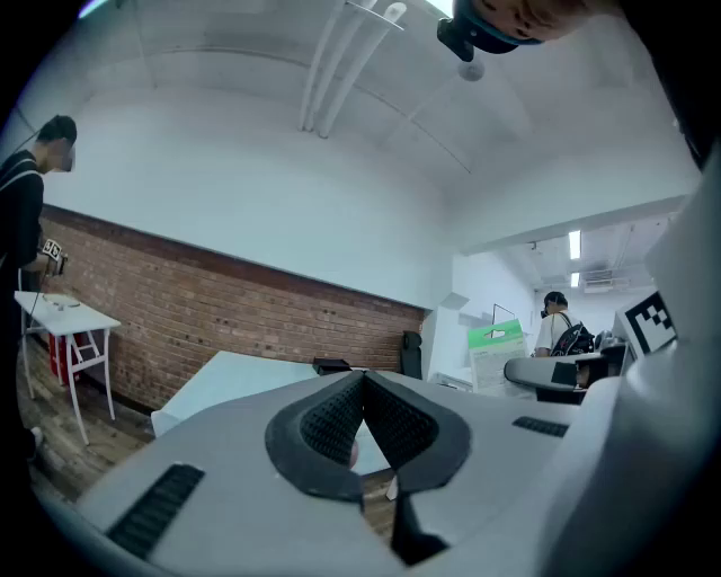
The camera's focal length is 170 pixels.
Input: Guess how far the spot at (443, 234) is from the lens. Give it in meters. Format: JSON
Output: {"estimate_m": 1.92}
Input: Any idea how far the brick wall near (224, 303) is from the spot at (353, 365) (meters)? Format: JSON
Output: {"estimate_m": 1.13}
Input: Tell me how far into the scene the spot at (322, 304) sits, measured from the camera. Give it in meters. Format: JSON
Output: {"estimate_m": 1.34}
